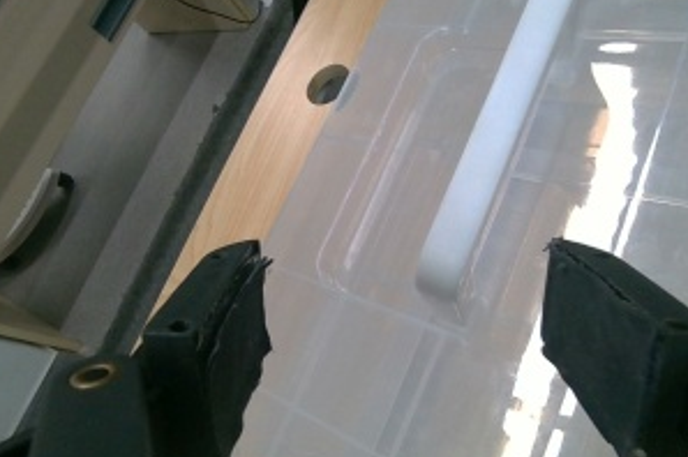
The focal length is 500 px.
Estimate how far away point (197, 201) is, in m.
1.44
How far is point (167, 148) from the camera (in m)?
1.60
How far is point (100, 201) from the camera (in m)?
1.65
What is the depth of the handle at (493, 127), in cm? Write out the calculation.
Real size ≈ 1.2 cm
Opposite edges: (476, 120), (516, 136)
Size in the image = sqrt((516 - 476)^2 + (136 - 120)^2) = 43 px
Distance = focal length * real size / size in the image = 500 * 1.2 / 43 = 14.0 cm
